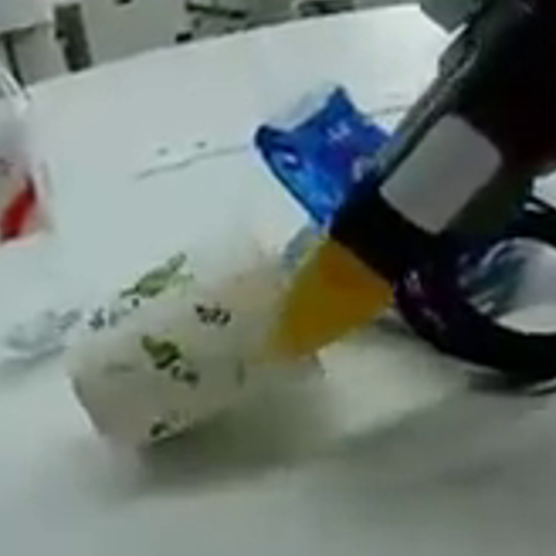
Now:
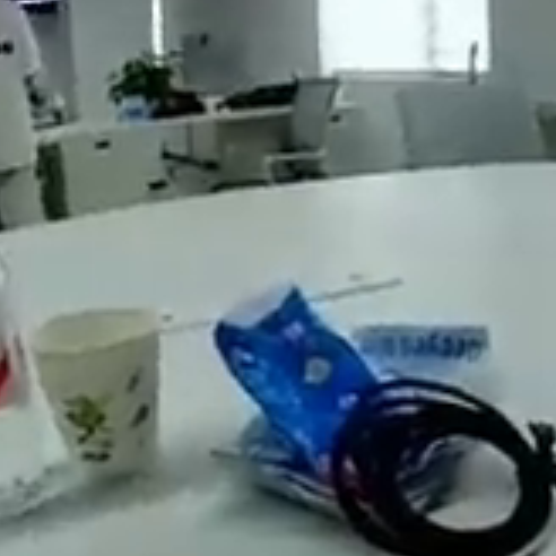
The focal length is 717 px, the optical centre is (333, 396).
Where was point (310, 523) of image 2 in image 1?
[369, 339]
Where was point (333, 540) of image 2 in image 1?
[396, 355]
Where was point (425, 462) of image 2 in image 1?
[487, 267]
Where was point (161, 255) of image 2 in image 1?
[191, 91]
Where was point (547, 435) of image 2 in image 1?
out of view
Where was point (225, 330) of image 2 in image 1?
[267, 134]
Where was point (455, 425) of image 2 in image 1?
[518, 226]
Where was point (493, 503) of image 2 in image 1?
out of view
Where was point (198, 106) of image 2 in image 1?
out of view
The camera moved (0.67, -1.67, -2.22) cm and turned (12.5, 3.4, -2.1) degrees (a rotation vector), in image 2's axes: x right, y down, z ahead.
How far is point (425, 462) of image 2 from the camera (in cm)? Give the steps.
In image 1: (487, 267)
Lens distortion: small
Without the rotation = (487, 267) rotated by (-12.5, -3.4, 2.1) degrees = (443, 430)
Shift in y = 430 - 462 = -32 px
Pixels from centre = 430 - 396 = 34 px
Depth = (focal length * move down - pixels from centre * move ahead) / shift = (717 * (-1.67) - 34 * (-2.22)) / (-32) = (-1197.39 - (-75.48)) / (-32) = -1121.91 / (-32) = 35.1 cm
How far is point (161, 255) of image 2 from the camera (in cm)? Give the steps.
In image 1: (191, 91)
Lens distortion: too large to triangulate
Depth: about 81.8 cm
